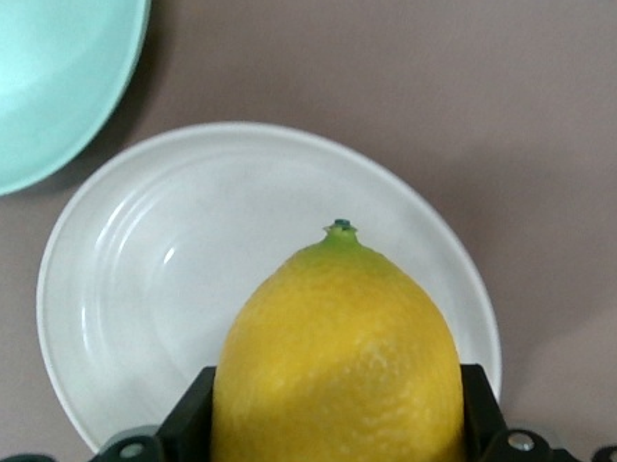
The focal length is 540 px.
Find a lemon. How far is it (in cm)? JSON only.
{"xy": [336, 421], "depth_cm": 10.9}
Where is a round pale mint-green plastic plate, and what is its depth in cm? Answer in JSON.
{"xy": [15, 88], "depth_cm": 22.9}
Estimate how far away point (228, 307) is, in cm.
23.5
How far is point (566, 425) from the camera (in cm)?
22.6
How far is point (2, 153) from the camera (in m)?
0.234
